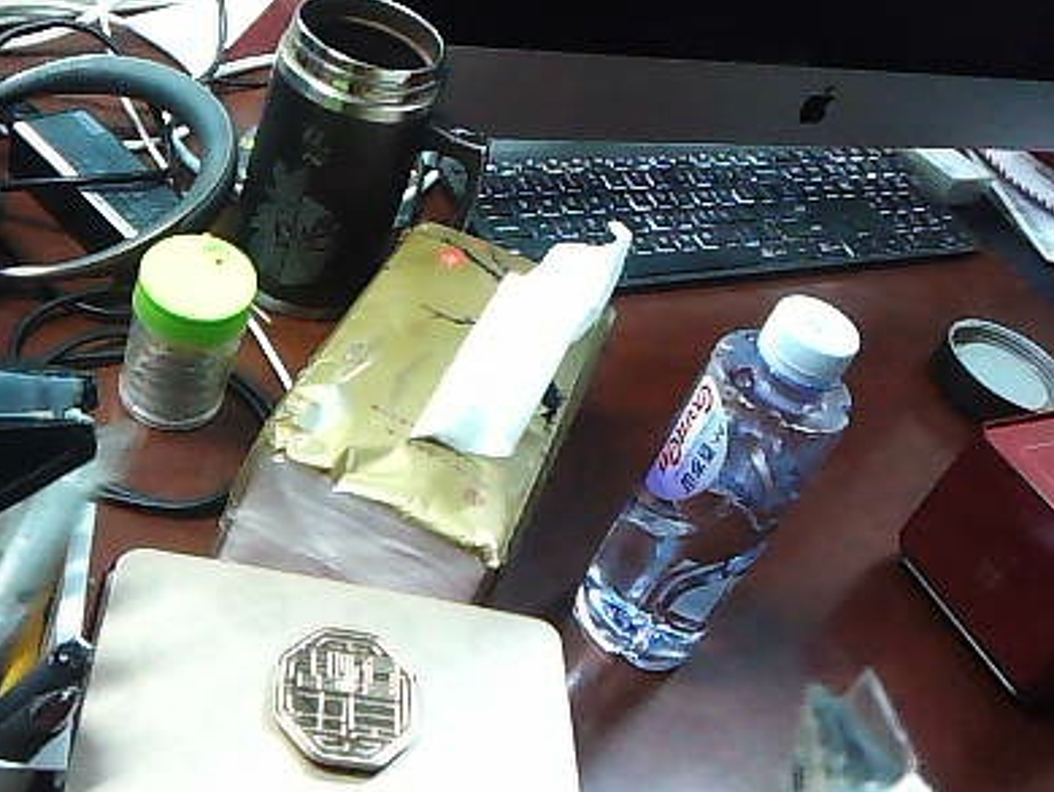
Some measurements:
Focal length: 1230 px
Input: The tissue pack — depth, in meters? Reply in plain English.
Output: Approximately 0.491 m.
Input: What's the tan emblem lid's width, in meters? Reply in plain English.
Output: Probably around 0.043 m.
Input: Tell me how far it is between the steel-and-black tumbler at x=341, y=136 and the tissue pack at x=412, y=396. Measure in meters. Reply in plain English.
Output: Roughly 0.153 m.
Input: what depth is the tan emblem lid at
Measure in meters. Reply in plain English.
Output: Estimated at 0.372 m.
